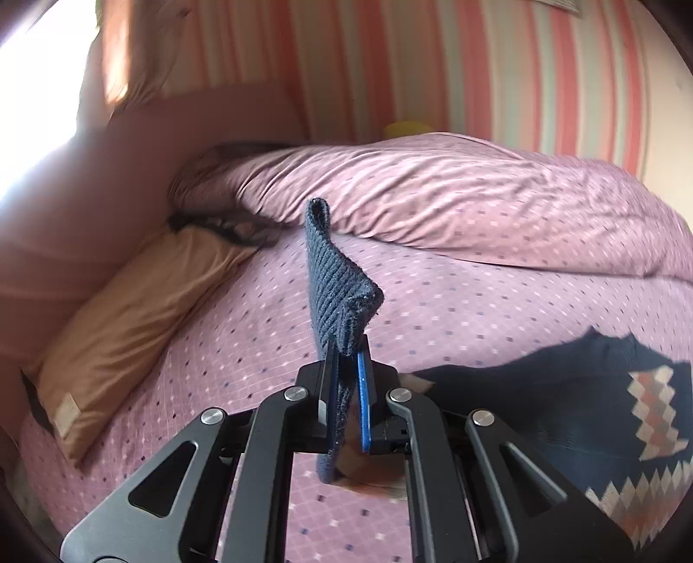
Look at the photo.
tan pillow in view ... yep
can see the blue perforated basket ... nope
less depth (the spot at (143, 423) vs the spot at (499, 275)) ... the spot at (143, 423)
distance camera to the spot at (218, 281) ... 579 mm
